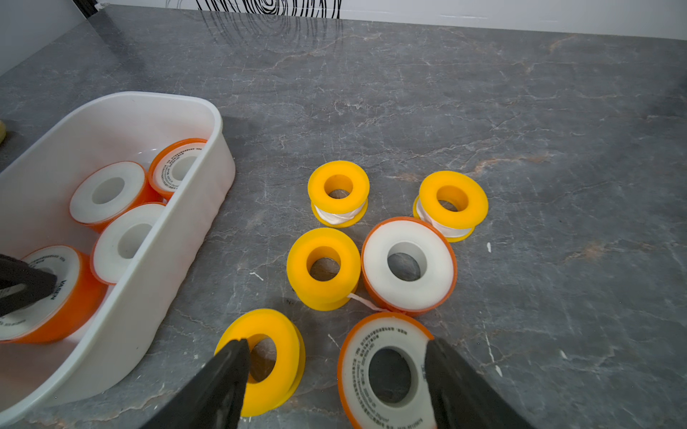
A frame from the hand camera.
- If I'm facing the camera, should I look to my left or right of the orange-rimmed roll @ <406, 236> to find the white-faced orange roll @ <115, 188>?
= right
- Sorting the orange-rimmed roll @ <406, 236> and the labelled orange roll @ <173, 163> by pixel x in ascending order, which comes first, the labelled orange roll @ <173, 163> or the orange-rimmed roll @ <406, 236>?
= the labelled orange roll
- I want a half-size crop that excludes the white-faced orange roll @ <115, 188>. Which half do I discard, left or right?
= left
- If the camera pans steadily, which direction, left or right, makes the white storage box @ <125, 126> drop out of view soonest?
= right
